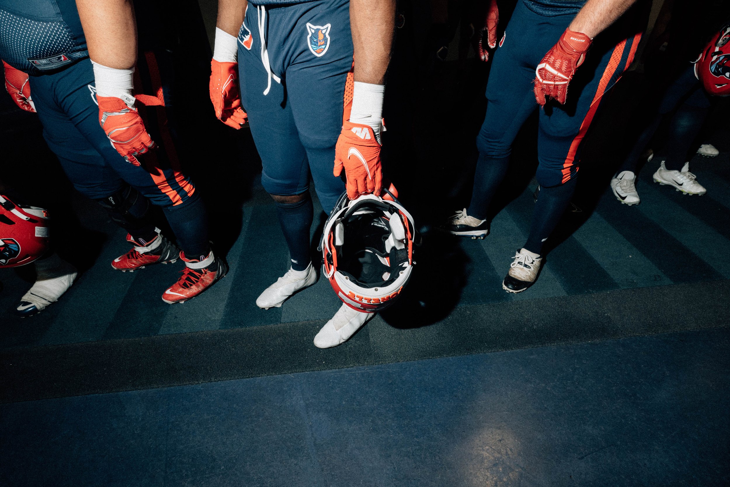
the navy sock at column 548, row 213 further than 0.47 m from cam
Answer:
yes
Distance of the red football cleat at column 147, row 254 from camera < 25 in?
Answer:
no
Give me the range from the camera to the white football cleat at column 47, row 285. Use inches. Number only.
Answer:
52.5
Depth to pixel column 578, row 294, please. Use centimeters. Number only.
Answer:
124.9
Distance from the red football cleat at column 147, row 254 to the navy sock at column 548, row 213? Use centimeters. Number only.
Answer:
132.8
